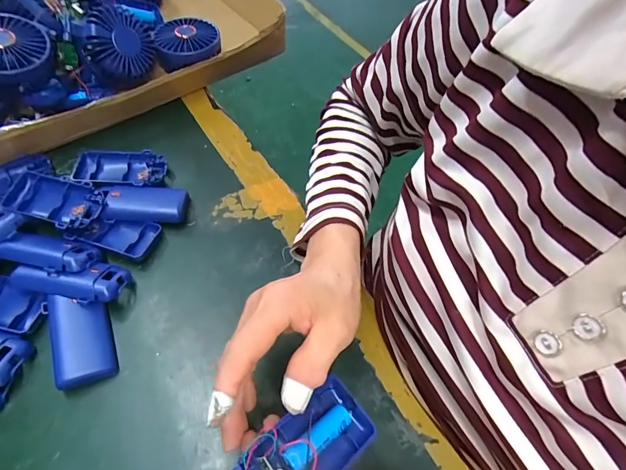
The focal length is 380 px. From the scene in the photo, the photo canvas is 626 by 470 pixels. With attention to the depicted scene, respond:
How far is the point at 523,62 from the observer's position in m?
0.187

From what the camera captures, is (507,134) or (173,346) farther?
(173,346)

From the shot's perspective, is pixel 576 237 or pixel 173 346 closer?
pixel 576 237

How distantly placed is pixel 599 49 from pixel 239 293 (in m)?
0.285

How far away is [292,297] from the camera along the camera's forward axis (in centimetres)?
22.5

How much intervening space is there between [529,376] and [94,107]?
448 mm

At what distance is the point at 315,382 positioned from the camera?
0.715ft

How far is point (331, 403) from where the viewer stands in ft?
0.834

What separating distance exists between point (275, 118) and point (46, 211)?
1.523m

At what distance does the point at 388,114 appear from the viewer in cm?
32.6

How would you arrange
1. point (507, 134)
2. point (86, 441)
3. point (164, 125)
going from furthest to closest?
1. point (164, 125)
2. point (86, 441)
3. point (507, 134)

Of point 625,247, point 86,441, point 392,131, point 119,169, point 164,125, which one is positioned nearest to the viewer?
point 625,247

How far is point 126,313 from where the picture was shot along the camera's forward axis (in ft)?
1.055

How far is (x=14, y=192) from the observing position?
1.121 ft

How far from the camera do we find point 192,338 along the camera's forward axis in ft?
1.028

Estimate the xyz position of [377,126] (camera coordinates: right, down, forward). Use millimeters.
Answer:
(55, -97, 341)

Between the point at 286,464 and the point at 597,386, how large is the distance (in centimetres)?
15.9

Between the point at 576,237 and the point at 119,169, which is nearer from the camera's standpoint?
the point at 576,237

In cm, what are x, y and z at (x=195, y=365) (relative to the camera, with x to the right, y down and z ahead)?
(-9.8, 10.7, 30.1)

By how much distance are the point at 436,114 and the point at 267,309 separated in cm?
16.8

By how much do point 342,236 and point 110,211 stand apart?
0.762 feet

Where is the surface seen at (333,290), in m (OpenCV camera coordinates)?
(0.011, 0.035, 0.241)

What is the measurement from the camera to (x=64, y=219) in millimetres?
336
